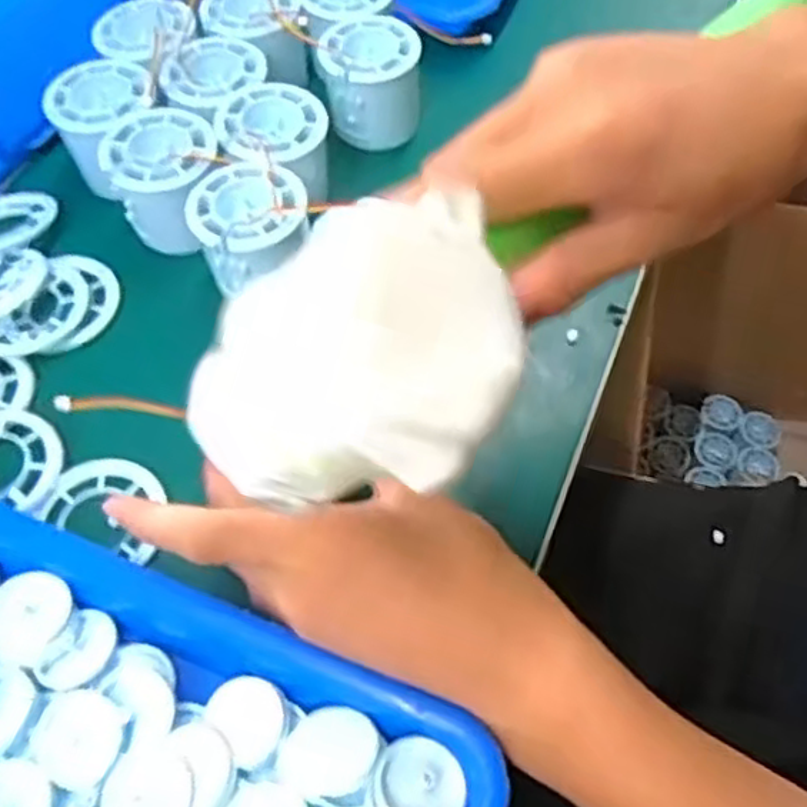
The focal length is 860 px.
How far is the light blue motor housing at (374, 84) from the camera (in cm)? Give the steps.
Endpoints: (368, 15), (368, 153)
True size ≈ 7.9 cm
Apparent size = 153 − 15 = 138 px
Depth = focal length × true size ÷ apparent size = 860 × 7.9 ÷ 138 = 49.2 cm
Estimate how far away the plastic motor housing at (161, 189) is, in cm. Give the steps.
Endpoints: (159, 107), (159, 254)
True size ≈ 7.5 cm
Apparent size = 254 − 107 = 147 px
Depth = focal length × true size ÷ apparent size = 860 × 7.5 ÷ 147 = 43.9 cm
